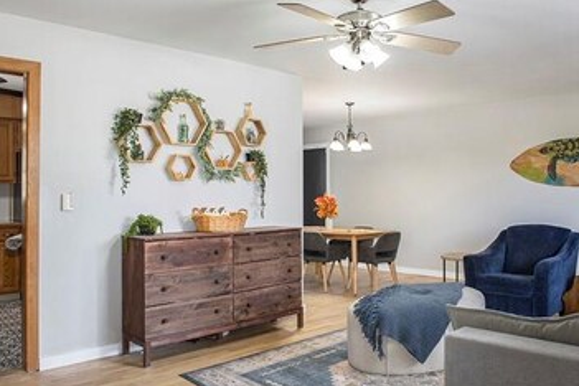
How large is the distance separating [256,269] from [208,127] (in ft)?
4.34

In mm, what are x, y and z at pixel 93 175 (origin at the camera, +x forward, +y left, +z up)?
(4165, 1475, 132)

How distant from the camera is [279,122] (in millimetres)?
5299

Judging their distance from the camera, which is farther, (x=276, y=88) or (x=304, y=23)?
(x=276, y=88)

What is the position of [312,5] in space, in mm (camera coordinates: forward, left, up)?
(3386, -158, 1209)

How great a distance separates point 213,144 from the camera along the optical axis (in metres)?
4.83

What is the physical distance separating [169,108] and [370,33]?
208cm

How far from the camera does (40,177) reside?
3.93 meters

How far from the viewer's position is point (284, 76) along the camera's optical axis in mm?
5344

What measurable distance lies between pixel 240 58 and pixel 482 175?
395 centimetres

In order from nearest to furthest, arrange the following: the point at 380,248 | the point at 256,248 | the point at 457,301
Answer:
the point at 457,301, the point at 256,248, the point at 380,248

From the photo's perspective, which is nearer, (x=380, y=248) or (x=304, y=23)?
(x=304, y=23)

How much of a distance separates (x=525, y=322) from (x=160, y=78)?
3.55 meters

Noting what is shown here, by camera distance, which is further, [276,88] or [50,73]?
[276,88]

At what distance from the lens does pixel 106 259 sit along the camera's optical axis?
4.23 metres

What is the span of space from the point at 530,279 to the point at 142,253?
3458 mm

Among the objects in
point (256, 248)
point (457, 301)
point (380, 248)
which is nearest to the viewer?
point (457, 301)

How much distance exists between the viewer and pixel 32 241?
390 cm

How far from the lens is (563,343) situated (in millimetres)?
1766

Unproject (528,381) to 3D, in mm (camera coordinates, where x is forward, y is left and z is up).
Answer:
(1712, -815, -642)

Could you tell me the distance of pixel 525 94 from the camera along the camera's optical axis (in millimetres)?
6325

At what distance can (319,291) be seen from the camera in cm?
679

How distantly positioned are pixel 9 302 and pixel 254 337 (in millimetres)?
3432
